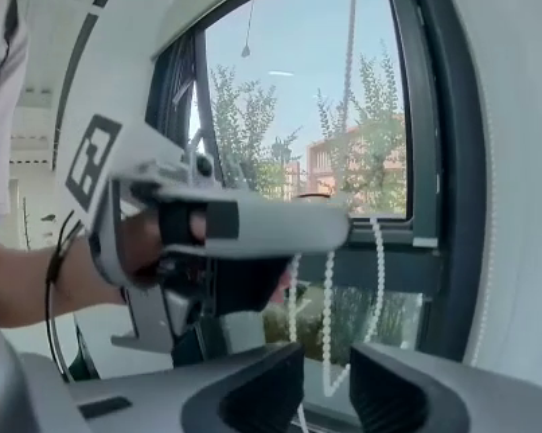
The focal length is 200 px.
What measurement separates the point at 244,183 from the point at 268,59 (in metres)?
0.399

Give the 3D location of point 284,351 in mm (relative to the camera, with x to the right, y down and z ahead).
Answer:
(4, 65, 86)

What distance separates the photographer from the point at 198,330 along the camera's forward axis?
2.321 feet

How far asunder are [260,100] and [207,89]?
0.234 m

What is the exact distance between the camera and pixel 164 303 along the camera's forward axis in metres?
0.122

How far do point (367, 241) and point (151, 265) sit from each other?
24.8 cm

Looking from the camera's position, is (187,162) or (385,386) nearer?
(385,386)

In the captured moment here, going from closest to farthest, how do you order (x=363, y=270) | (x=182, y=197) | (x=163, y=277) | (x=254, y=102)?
1. (x=182, y=197)
2. (x=163, y=277)
3. (x=363, y=270)
4. (x=254, y=102)

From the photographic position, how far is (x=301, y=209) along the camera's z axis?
10.1 cm

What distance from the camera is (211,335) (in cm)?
72.0

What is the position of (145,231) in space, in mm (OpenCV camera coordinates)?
(-75, 8, 119)

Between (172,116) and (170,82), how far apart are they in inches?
4.56

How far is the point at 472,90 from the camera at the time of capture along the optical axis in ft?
0.463

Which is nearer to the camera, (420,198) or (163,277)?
(163,277)

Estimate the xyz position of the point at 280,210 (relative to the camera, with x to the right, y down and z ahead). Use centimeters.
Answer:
(0.4, -0.3, 10.1)

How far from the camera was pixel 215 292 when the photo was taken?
159mm

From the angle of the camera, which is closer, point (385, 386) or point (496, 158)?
point (385, 386)

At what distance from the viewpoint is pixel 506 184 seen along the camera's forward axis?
0.100 metres

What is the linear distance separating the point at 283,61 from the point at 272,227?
0.635 meters

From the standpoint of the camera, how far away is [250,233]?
0.100m

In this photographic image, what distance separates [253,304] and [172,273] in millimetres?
66

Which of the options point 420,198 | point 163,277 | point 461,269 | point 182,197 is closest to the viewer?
point 182,197

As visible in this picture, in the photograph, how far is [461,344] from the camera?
14.2 cm
